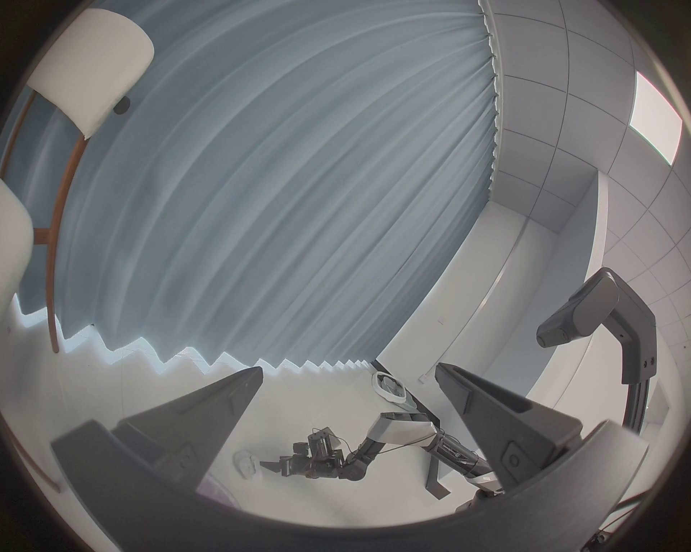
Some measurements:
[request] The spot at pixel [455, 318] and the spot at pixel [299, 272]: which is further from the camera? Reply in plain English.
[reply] The spot at pixel [455, 318], it's more distant.
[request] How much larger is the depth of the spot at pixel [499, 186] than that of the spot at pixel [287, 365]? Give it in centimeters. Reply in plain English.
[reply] Looks like 67.0 cm.
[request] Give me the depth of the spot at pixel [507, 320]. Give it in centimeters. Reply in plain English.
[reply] About 163.6 cm.
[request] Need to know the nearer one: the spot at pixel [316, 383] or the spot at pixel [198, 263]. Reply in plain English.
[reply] The spot at pixel [198, 263], it seems.
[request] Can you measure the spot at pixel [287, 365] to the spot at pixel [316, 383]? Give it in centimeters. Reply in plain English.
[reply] I get 24.1 cm.
